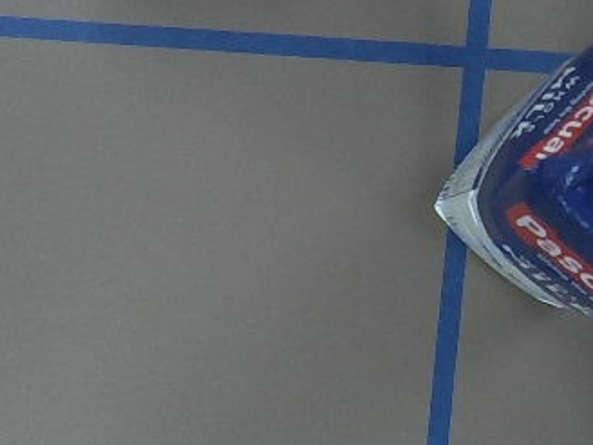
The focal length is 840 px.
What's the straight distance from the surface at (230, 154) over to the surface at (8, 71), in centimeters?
approx. 11.7 centimeters
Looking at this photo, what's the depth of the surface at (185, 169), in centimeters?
approx. 40.4 centimeters
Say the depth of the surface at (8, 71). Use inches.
approx. 16.1 inches
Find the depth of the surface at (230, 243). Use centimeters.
approx. 40.2 centimeters
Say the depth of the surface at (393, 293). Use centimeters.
approx. 39.8 centimeters
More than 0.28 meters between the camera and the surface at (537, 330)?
yes
